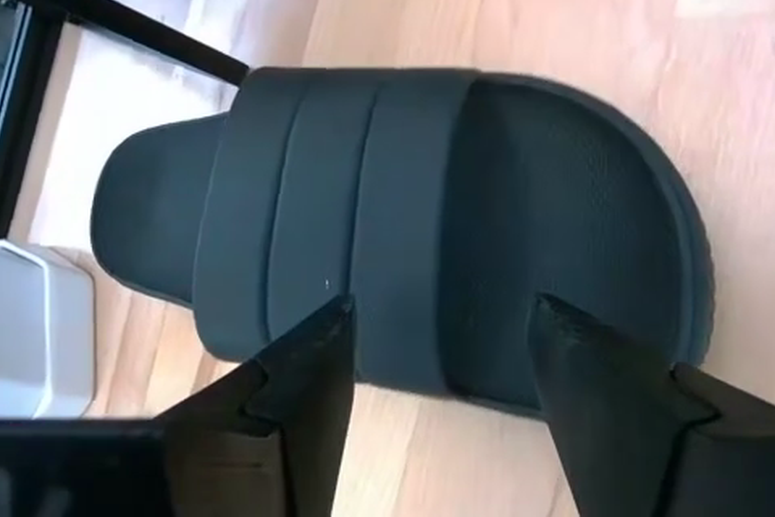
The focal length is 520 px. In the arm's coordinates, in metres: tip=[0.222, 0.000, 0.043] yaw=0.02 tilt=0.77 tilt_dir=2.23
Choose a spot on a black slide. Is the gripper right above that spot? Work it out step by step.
Black slide: pixel (436, 193)
Going straight down, the gripper lands at: (463, 327)
Offset right in the picture ≈ -0.001 m
Offset up in the picture ≈ 0.030 m
Picture right, in the arm's axes = (cos(yaw), sin(yaw)) = (cos(0.02), sin(0.02)) = (1.000, 0.020)
Picture up, in the arm's axes = (-sin(yaw), cos(yaw)) = (-0.020, 1.000)
Move = offset right × picture right + offset up × picture up = -0.001 × (1.000, 0.020) + 0.030 × (-0.020, 1.000) = (-0.002, 0.030) m
Target = tip + move = (0.222, 0.000) + (-0.002, 0.030) = (0.220, 0.030) m
Distance to move = √((-0.002)² + 0.030²) = 0.030 m
Lined up (within 0.02 m)? 0.030 ≥ 0.02, so no
